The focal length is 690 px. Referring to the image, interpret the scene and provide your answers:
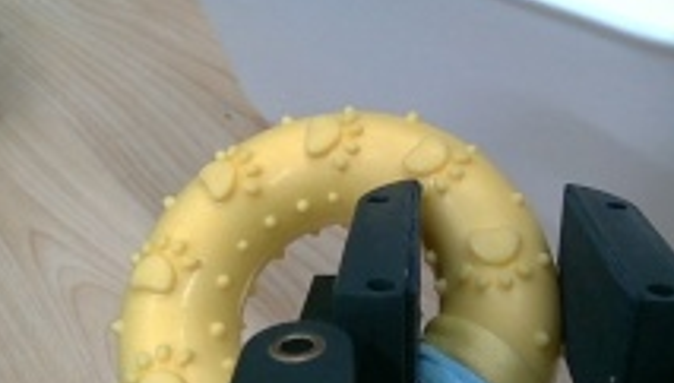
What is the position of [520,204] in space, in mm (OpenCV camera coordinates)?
(30, 2, 111)

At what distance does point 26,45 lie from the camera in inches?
17.85

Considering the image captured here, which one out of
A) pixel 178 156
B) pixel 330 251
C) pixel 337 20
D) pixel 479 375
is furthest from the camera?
pixel 178 156

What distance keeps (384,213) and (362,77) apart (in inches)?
5.54

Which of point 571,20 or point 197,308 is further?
point 571,20

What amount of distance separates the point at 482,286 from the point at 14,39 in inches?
17.25

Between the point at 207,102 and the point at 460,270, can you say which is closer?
the point at 460,270

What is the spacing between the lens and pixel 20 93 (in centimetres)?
42.3

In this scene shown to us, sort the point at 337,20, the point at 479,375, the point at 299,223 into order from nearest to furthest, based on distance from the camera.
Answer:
1. the point at 479,375
2. the point at 299,223
3. the point at 337,20

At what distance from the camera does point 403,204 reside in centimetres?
9.6

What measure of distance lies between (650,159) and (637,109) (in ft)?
0.055

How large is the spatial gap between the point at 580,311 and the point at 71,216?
30.5cm

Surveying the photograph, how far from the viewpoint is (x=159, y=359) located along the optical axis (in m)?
0.102

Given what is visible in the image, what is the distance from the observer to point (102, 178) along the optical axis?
0.362m

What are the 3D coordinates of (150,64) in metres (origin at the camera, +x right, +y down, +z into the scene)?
(-0.104, -0.072, 0.413)

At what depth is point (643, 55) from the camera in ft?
0.437

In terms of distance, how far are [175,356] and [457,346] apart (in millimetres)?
41

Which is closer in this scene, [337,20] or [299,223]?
[299,223]

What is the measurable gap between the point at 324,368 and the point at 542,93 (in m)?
0.116

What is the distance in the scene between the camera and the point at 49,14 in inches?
18.59

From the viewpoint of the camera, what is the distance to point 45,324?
31.1cm

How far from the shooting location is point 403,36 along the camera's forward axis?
192 mm

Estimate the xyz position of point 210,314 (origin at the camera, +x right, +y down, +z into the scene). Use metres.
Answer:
(-0.019, 0.019, 0.108)
